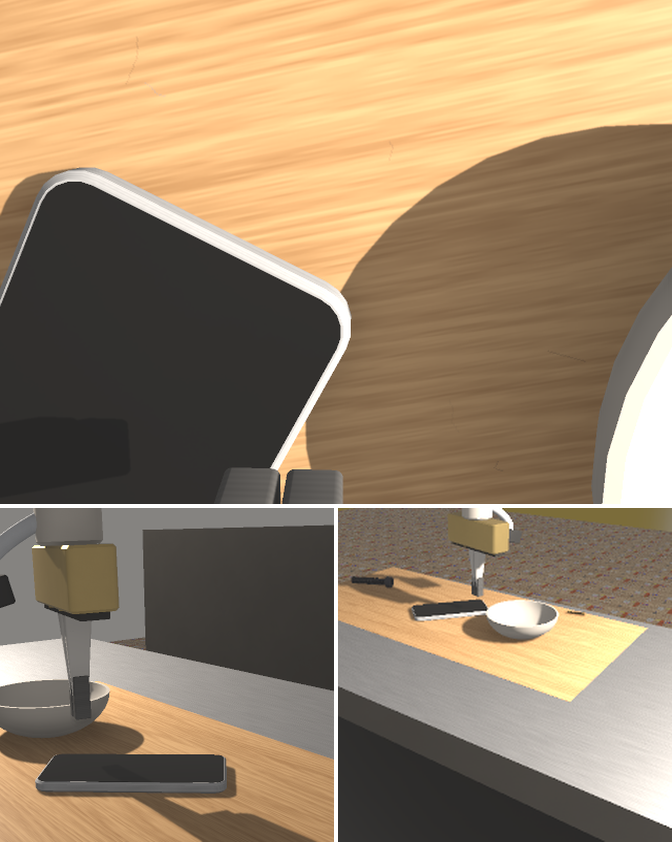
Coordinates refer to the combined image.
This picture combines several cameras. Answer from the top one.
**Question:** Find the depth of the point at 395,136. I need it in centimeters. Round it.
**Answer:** 13 centimeters

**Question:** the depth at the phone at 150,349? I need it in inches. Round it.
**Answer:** 5 inches

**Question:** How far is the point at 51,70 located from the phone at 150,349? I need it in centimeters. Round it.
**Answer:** 6 centimeters

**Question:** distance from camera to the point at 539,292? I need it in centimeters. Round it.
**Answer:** 14 centimeters

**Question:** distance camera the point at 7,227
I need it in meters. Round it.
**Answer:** 0.14 meters

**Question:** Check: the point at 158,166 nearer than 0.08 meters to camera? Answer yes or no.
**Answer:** No

